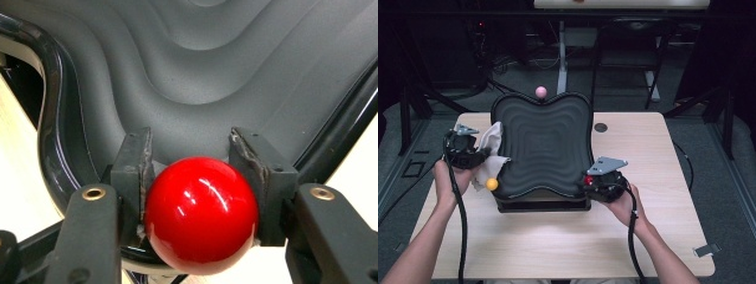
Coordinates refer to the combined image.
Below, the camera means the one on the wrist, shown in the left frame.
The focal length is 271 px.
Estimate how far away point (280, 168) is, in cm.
7.9
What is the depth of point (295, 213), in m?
0.07
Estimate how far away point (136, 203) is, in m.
0.08
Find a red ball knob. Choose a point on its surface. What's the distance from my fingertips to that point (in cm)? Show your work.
Where the fingertips would meet: at (188, 150), depth ≈ 11.2 cm
Red ball knob: at (200, 214), depth ≈ 7.2 cm
Ahead = object depth - fingertip depth = 7.2 - 11.2 = -4.0 cm
Right of the fingertips ≈ 0.0 cm
Down from the fingertips ≈ 1.5 cm
Straight-line distance = √(ahead² + right² + down²) = √((-4.0)² + 0.0² + 1.5²) = 4.3 cm
